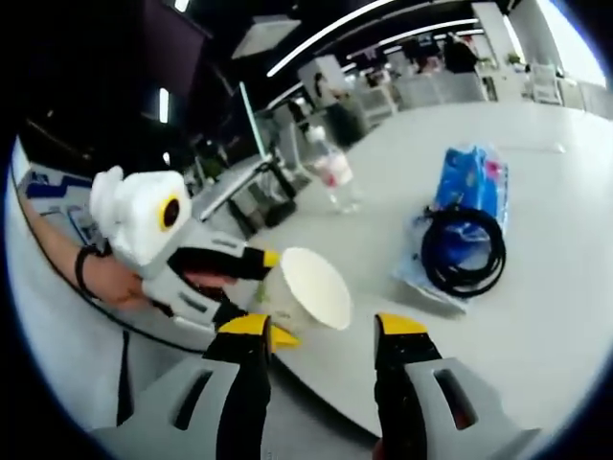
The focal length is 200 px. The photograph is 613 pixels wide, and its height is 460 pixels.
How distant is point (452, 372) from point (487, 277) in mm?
168

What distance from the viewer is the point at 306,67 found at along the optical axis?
3034 mm

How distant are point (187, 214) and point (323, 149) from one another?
10.42 inches

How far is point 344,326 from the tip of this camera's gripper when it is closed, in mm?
24

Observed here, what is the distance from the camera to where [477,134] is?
1.296 ft

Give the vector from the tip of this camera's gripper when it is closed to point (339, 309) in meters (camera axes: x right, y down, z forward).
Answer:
(0.006, 0.009, 0.018)

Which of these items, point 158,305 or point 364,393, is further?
point 364,393

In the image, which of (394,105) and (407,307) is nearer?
(407,307)

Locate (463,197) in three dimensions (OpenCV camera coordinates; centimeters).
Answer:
(18.5, -3.4, 20.6)

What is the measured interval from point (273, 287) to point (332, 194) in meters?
0.280

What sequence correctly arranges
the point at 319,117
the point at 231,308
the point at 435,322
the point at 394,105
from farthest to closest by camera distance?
the point at 319,117 → the point at 394,105 → the point at 435,322 → the point at 231,308

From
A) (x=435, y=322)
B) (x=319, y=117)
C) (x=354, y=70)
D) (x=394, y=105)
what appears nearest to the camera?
(x=435, y=322)

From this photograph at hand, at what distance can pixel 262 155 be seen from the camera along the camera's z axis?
1.722 ft

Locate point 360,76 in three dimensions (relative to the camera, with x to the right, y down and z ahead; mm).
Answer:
(779, -2623, 2832)

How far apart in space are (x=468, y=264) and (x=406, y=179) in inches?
10.03

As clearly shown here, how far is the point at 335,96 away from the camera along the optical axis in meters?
3.025

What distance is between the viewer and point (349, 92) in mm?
2902

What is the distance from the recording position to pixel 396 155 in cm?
51.5

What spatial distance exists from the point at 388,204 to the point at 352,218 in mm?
72

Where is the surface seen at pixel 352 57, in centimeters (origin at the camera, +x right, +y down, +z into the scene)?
(64.2, -294.1, 265.0)

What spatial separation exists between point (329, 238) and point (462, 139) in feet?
1.509

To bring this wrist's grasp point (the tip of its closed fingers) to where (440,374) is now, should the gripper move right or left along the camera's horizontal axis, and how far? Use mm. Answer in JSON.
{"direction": "right", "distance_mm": 28}

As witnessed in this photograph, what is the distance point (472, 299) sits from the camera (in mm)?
156

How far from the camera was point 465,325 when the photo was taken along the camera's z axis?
0.463ft

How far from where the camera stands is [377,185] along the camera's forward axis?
1.426ft

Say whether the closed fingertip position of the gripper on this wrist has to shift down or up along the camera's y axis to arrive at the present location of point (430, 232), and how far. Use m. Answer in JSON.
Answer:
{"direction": "up", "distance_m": 0.046}

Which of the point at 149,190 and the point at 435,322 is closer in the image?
the point at 149,190
